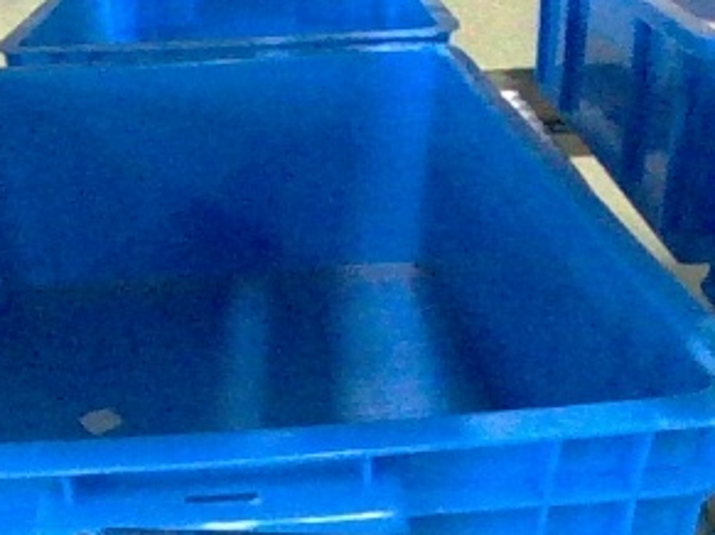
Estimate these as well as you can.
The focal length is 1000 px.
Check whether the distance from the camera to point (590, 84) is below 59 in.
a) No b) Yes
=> b
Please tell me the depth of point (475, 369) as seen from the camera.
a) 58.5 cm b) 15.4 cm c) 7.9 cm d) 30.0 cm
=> a
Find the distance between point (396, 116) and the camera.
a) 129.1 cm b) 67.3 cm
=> b
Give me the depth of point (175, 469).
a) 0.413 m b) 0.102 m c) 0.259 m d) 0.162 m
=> c
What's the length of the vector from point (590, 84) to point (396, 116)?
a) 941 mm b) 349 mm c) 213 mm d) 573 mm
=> b
